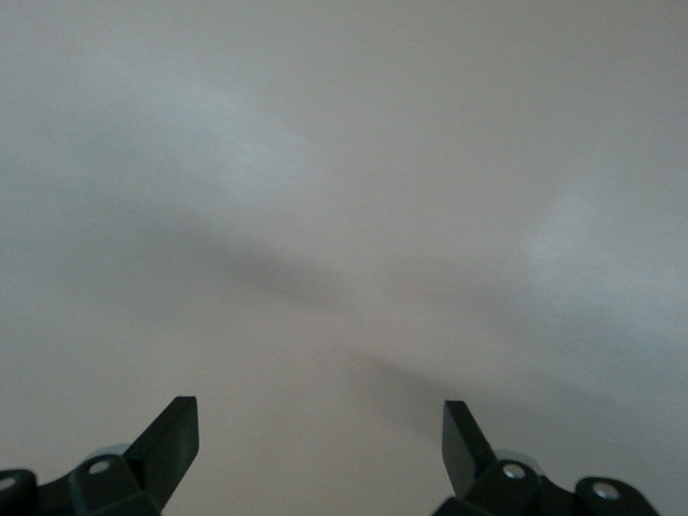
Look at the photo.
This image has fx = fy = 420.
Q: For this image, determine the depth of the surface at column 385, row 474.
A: 11.9 inches.
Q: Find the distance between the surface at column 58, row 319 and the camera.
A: 12.7 inches.
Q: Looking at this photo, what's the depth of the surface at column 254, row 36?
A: 11.0 inches.
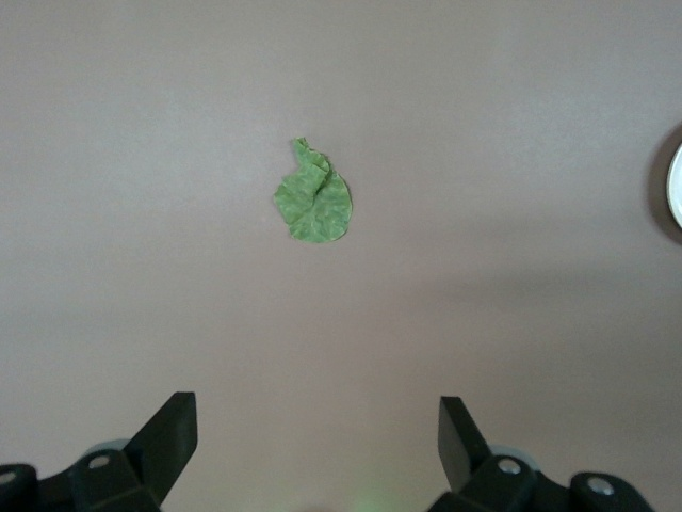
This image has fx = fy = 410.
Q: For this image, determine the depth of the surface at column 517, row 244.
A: 23.6 inches.
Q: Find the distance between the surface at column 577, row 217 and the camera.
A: 23.2 inches.
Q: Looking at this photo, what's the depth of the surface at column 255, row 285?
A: 24.6 inches.
